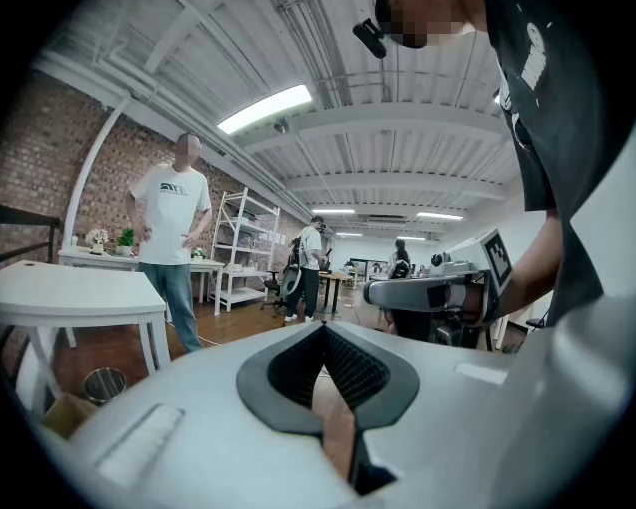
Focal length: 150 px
Prompt: Could you estimate how much farther pixel x=354, y=219 is from the camera than pixel x=349, y=306? Tell me briefly.
Response: That's about 161 centimetres.

Prompt: As seen in the photo, which lies farther from the camera: pixel x=359, y=302 or pixel x=301, y=307? Tell me briefly.
Response: Pixel x=359, y=302.

Prompt: Tell me which of pixel x=250, y=231 and pixel x=403, y=133 is more distant from the lens. Tell me briefly.
Response: I'd go with pixel x=250, y=231.

Prompt: please estimate depth for pixel x=192, y=172
Tell me briefly.
Response: Close to 80 centimetres.

Prompt: Pixel x=192, y=172 and pixel x=301, y=307: distance? Tell me briefly.
Response: 252 centimetres

